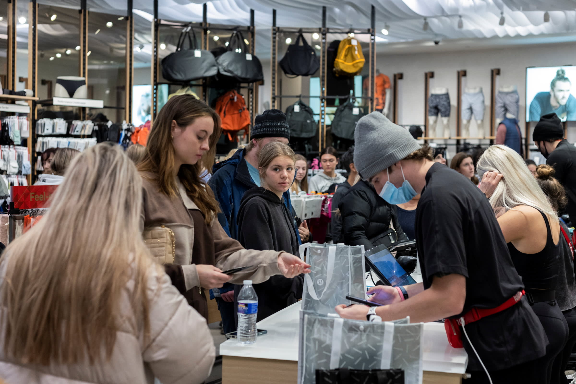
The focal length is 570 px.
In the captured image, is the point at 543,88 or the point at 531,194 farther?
the point at 543,88

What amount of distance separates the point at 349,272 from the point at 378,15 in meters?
7.87

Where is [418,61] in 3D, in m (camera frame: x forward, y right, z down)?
(12.71, 2.93, -2.92)

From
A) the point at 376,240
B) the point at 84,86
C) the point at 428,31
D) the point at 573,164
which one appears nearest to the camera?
the point at 376,240

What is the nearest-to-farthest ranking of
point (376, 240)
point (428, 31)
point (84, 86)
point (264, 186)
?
point (264, 186) → point (376, 240) → point (84, 86) → point (428, 31)

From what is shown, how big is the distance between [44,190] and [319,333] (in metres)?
2.24

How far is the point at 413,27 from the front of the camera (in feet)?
33.9

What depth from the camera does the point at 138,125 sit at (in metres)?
10.8

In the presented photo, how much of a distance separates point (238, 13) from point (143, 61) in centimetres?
367

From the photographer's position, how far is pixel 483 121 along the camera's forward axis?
12.0 m

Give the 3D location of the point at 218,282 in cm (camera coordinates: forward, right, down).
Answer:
(182, -22, 29)

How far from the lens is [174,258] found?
1874 millimetres

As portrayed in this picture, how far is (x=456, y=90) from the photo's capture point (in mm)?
12469

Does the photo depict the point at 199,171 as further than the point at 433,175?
Yes

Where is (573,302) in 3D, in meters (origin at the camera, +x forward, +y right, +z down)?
(2.78, 1.40, 0.54)

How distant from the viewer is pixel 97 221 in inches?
48.1

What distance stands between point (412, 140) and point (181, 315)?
100 cm

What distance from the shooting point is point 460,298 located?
1.64 m

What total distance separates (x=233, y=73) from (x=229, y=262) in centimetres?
667

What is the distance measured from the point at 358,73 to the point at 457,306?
8.13 meters

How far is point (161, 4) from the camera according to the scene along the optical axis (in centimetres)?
891

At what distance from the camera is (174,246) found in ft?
6.11

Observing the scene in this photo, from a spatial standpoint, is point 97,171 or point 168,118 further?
point 168,118
